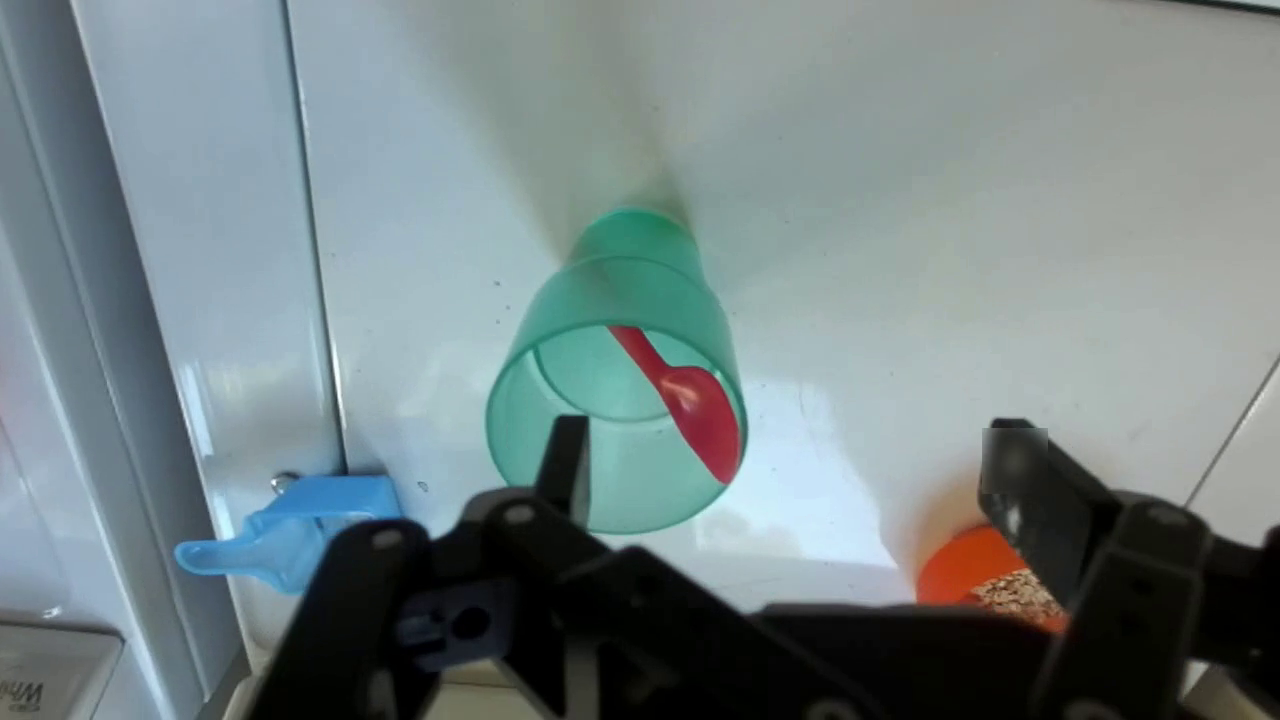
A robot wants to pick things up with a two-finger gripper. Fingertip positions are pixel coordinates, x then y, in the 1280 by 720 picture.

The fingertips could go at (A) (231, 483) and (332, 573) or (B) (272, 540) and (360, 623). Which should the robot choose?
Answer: A

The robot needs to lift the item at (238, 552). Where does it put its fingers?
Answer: [[267, 473], [312, 567]]

